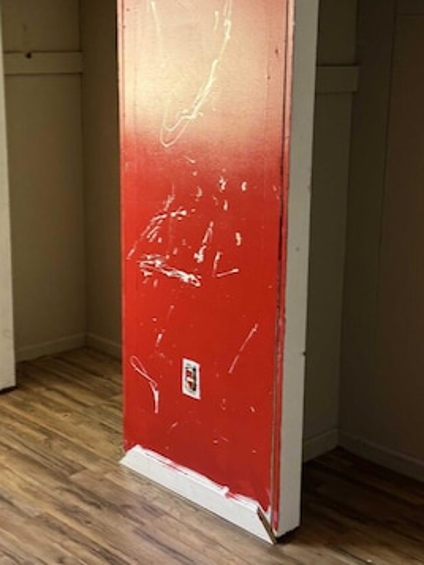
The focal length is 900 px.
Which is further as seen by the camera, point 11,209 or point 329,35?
point 11,209

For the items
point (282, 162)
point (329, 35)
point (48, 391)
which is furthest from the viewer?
point (48, 391)

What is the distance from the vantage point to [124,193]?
3.05 m

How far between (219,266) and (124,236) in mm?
475

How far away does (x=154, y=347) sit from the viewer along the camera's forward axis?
120 inches

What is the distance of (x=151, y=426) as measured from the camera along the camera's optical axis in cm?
314

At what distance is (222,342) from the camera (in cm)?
282

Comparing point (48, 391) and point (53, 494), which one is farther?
point (48, 391)

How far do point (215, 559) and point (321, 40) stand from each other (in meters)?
1.68

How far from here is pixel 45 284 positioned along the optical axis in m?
4.30

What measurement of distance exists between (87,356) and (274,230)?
1996mm

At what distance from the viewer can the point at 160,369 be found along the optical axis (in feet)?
9.99

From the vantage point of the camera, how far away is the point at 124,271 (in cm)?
313

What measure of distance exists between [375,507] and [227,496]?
0.51 metres

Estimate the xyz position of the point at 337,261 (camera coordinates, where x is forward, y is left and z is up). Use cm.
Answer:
(327, -45, 8)

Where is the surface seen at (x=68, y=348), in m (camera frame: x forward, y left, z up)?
(4.42, 0.70, -0.32)

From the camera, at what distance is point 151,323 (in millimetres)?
3050

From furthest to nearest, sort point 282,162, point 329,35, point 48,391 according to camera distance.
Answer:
point 48,391
point 329,35
point 282,162

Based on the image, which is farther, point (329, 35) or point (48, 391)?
point (48, 391)

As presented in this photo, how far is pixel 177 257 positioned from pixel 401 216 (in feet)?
2.65

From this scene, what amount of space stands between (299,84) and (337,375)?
1317mm

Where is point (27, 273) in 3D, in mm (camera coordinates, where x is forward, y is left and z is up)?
(4227, 870, 46)

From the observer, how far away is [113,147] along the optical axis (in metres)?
4.14
